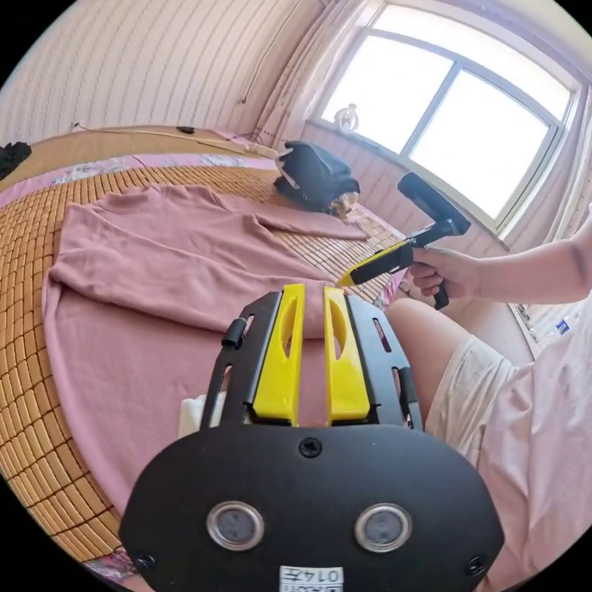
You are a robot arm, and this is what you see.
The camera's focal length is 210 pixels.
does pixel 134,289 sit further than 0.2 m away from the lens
yes

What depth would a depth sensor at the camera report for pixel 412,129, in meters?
1.36 m

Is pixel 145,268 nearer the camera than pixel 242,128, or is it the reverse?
pixel 145,268

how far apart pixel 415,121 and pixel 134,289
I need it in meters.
2.33 m

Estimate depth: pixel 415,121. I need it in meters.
1.30 m

